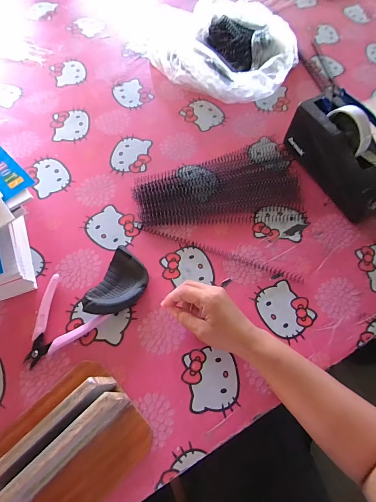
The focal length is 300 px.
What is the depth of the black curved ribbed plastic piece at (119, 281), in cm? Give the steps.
Endpoints: (132, 254), (90, 314)
Actual size ~ 10.5 cm
Apparent size = sqrt((132 - 90)**2 + (314 - 254)**2) = 73 px
Distance = focal length * actual size / apparent size = 300 * 10.5 / 73 = 43.2 cm
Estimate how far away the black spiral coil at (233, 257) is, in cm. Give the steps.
Endpoints: (143, 228), (303, 281)
Actual size ~ 26.6 cm
Apparent size = sqrt((303 - 143)**2 + (281 - 228)**2) = 169 px
Distance = focal length * actual size / apparent size = 300 * 26.6 / 169 = 47.2 cm
